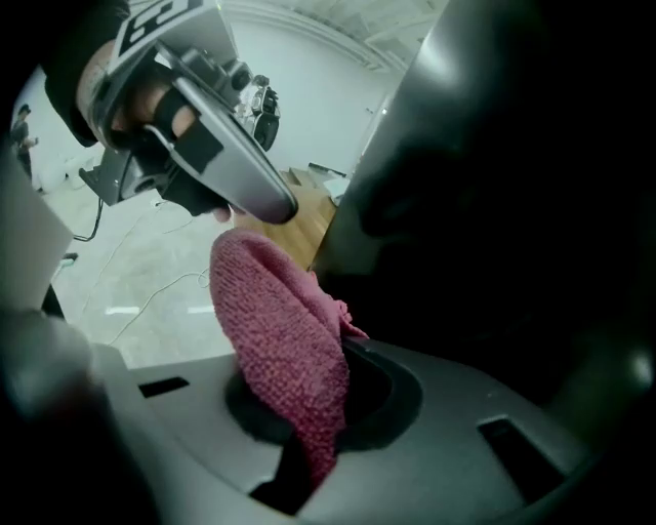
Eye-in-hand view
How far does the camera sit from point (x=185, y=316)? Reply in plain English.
From where the picture was taken, point (x=185, y=316) is about 28.0 in away.
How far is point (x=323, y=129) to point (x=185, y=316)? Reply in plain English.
The vector from point (x=323, y=129) to point (x=185, y=316) has a length of 136.0 in.
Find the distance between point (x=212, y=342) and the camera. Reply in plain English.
The z-distance from the camera to point (x=212, y=342) is 27.3 in.
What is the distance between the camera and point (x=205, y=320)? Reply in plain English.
The camera's distance to point (x=205, y=320) comes out to 29.5 in.
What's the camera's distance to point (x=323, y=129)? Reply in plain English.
Point (x=323, y=129) has a depth from the camera of 97.8 in.
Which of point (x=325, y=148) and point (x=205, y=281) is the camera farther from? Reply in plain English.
Of point (x=325, y=148) and point (x=205, y=281), the one with the larger depth is point (x=325, y=148).
